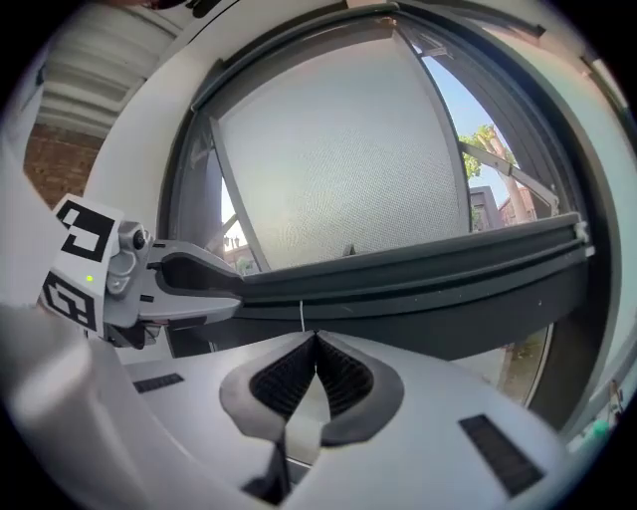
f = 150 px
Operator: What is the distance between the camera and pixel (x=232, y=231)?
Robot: About 21.1 inches.
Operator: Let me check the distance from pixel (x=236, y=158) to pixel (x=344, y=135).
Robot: They're about 17.0 inches apart.
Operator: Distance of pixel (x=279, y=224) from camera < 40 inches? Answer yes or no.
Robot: yes
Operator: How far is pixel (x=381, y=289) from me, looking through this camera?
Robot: Somewhere near 5.4 inches.
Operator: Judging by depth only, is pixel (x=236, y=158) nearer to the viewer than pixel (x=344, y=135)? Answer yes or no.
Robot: no
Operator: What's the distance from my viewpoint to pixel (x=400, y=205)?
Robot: The camera is 16.1 inches from pixel (x=400, y=205).
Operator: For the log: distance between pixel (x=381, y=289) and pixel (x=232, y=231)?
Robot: Roughly 22.7 inches in a straight line.
